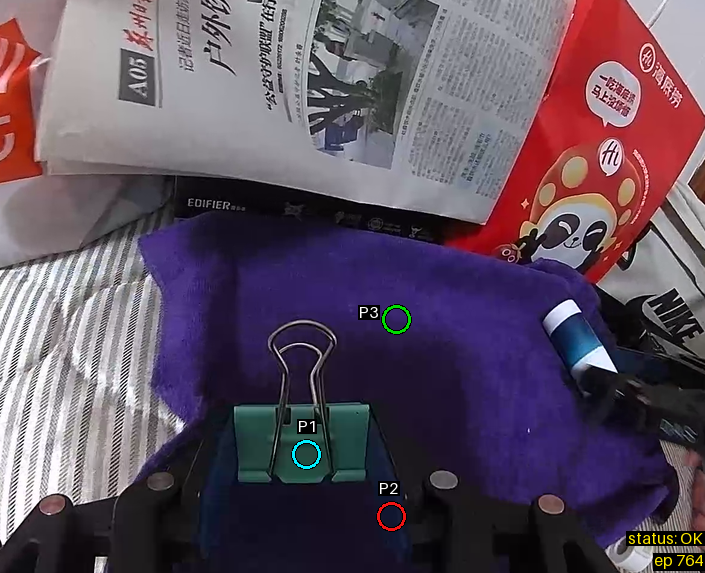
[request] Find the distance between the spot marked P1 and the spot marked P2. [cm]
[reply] 3.9 cm
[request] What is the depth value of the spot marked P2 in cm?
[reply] 7.2 cm
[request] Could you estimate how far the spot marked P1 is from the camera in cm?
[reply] 10.3 cm
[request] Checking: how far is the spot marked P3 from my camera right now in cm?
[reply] 22.7 cm
